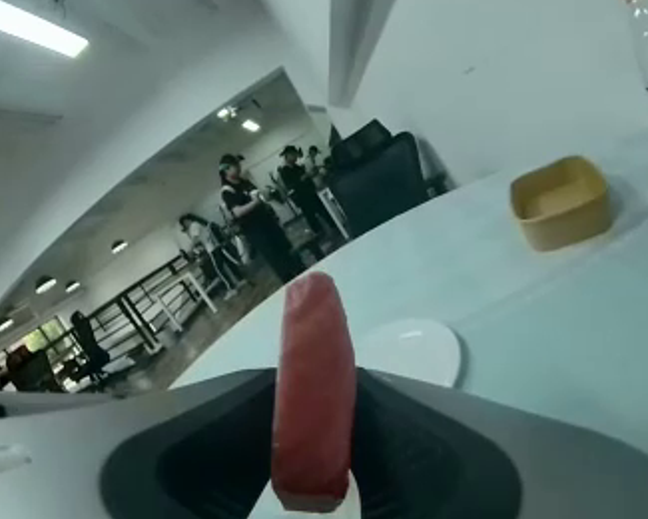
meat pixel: 314,394
